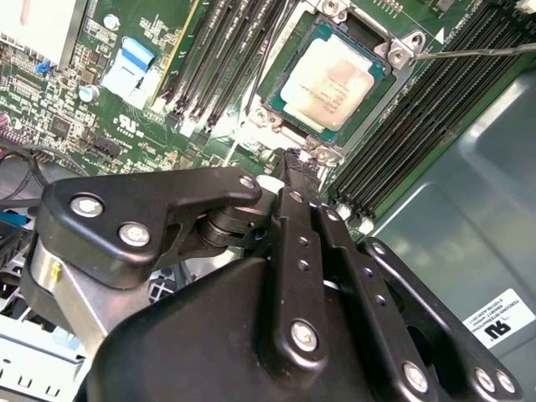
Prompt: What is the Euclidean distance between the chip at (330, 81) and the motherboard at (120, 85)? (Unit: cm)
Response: approximately 12.2 centimeters

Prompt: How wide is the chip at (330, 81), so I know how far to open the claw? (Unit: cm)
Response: approximately 4.4 centimeters

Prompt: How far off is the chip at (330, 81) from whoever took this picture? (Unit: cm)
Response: approximately 18.8 centimeters

